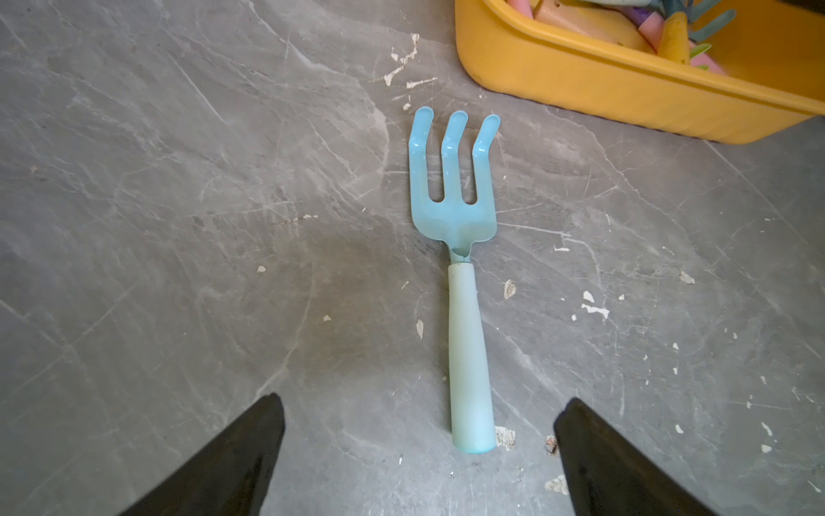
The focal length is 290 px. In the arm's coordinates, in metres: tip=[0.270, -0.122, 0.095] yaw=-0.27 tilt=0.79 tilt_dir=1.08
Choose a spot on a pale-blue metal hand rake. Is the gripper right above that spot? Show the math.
Pale-blue metal hand rake: pixel (456, 222)
Spot straight below the gripper: (384, 380)
Error right in the image ≈ 0.048 m
Error up in the image ≈ 0.098 m
Image right, in the arm's axes = (cos(yaw), sin(yaw)) = (cos(-0.27), sin(-0.27)) = (0.964, -0.267)
Image up, in the arm's axes = (-sin(yaw), cos(yaw)) = (0.267, 0.964)
Move = error right · image right + error up · image up = 0.048 · (0.964, -0.267) + 0.098 · (0.267, 0.964) = (0.072, 0.082) m
Target = tip + move = (0.270, -0.122) + (0.072, 0.082) = (0.342, -0.040) m
Distance to move = √(0.072² + 0.082²) = 0.109 m
Lined up (within 0.02 m)? 0.109 ≥ 0.02, so no
